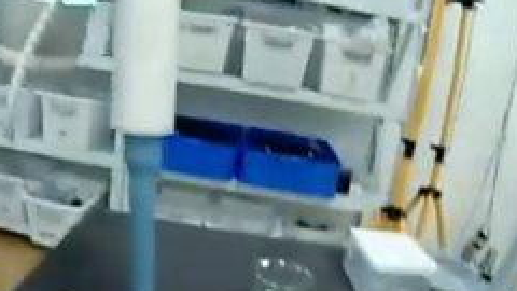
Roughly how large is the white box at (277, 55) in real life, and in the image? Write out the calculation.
Physical span ≈ 23.8 cm
Edge pixels: (246, 51), (306, 60)
Apparent span = √((306 - 246)² + (60 - 51)²) = 61 px
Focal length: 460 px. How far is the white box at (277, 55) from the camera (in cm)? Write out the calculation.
Depth = focal length · physical span / apparent span = 460 · 23.8 / 61 = 179.5 cm
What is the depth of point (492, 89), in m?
2.35
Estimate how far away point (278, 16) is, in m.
2.21
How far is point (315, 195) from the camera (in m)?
1.87
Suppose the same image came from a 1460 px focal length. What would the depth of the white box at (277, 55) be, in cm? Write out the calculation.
Depth = focal length · physical span / apparent span = 1460 · 23.8 / 61 = 569.6 cm
